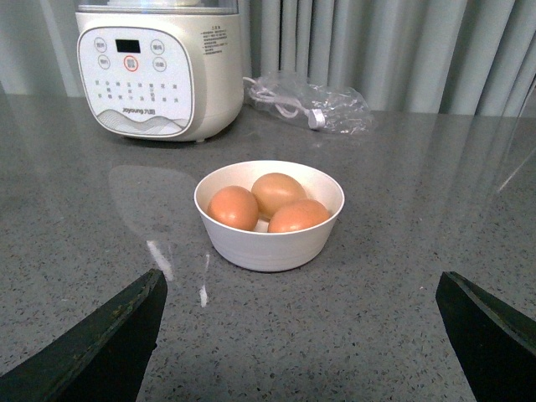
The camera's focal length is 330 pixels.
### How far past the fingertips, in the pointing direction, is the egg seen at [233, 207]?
15.4 cm

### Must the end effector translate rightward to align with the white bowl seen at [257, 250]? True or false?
false

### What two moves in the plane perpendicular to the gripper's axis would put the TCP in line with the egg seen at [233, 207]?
left 3.7 cm, down 6.5 cm

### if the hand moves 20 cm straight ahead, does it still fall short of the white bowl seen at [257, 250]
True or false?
false

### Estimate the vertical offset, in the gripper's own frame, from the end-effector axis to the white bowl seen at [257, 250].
down 7.5 cm

